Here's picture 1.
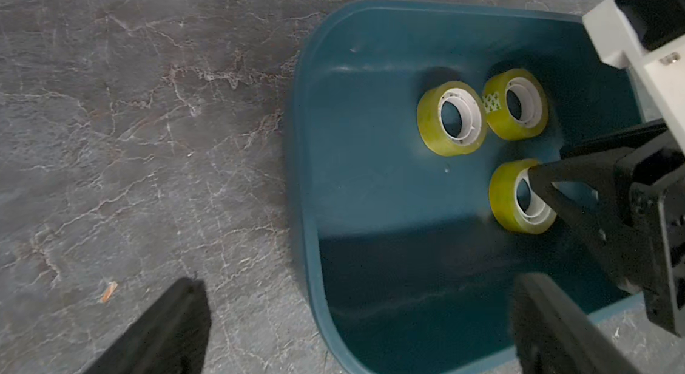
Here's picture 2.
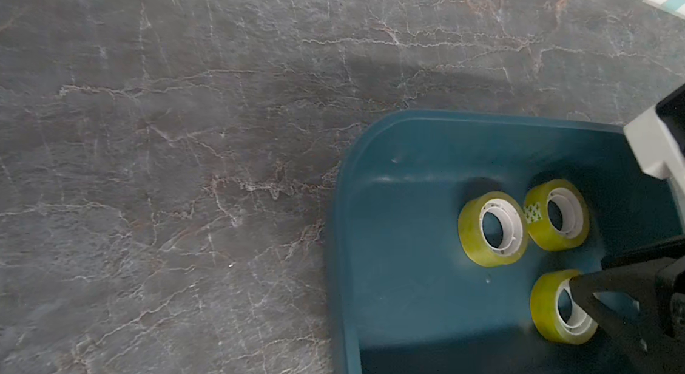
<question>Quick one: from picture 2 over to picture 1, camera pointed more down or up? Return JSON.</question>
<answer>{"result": "down"}</answer>
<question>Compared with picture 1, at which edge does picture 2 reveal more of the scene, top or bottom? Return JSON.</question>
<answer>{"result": "top"}</answer>
